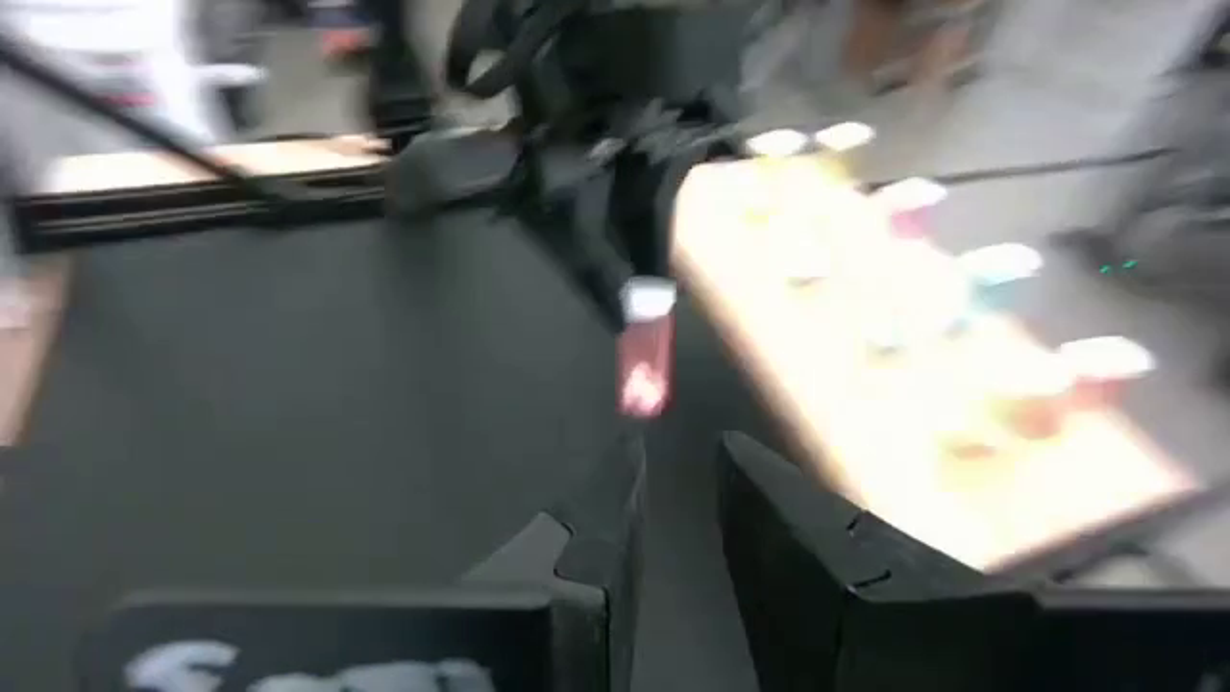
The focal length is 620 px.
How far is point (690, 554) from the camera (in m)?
0.452
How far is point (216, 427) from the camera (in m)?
0.482
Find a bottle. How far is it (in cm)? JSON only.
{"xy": [646, 296], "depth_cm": 28.4}
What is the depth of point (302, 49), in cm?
295.2
